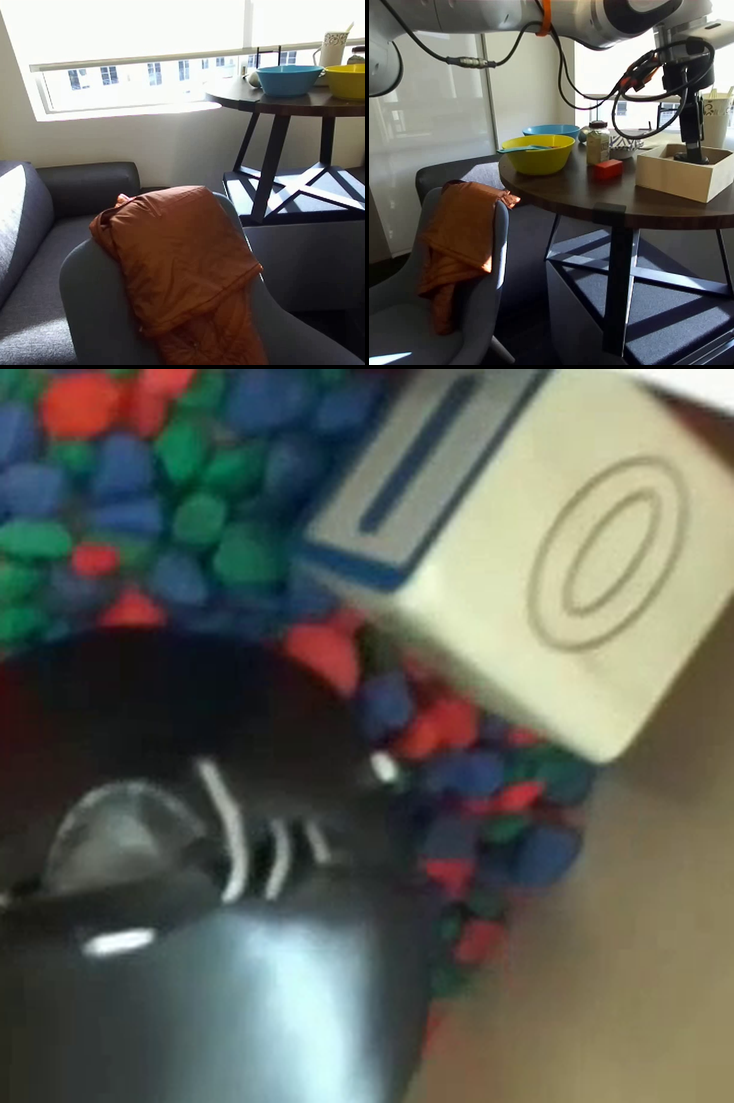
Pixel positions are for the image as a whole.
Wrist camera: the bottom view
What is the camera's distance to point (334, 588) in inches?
7.36

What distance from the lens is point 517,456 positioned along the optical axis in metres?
0.167

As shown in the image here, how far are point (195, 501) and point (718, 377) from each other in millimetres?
65

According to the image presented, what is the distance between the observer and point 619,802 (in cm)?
21.7

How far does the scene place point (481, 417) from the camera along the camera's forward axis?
171 millimetres

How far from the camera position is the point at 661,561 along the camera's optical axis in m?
0.177

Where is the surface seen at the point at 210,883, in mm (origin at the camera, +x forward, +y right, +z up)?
(153, -14, -13)

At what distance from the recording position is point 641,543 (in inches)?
6.92

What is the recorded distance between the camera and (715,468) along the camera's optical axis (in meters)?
0.177

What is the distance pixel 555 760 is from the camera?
217 mm

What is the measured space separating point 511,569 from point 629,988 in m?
0.061

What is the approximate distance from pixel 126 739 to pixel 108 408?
38mm

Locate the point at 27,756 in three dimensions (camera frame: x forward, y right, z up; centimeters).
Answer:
(16.4, -3.2, -0.2)

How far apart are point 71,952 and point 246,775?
2.3 cm
